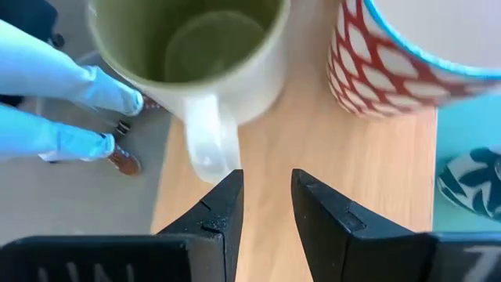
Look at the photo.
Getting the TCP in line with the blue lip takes 6.4cm to the right and 4.8cm up.
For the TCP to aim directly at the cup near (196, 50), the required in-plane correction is 5.0cm to the left and 5.3cm up.
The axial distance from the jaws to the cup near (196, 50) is 10.4cm.
